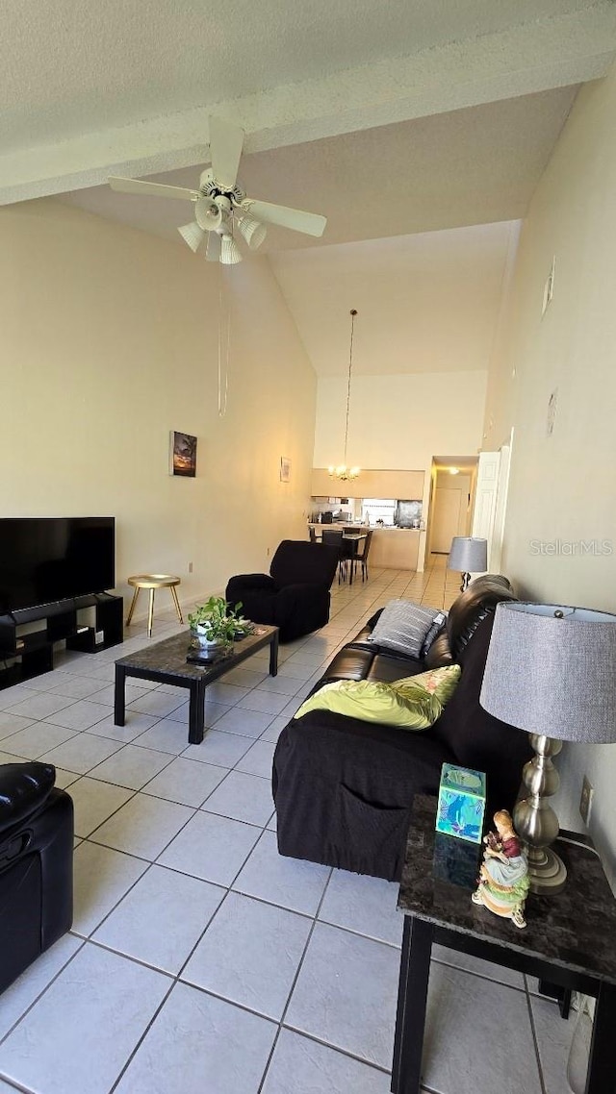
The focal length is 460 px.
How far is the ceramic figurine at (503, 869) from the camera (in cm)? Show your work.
Edges: (507, 812), (497, 917)
Actual span: about 22.2 cm
Span in the image = sqrt((507 - 497)^2 + (917 - 812)^2) = 105 px
Distance from the camera = focal length * actual span / span in the image = 460 * 22.2 / 105 = 97.3 cm
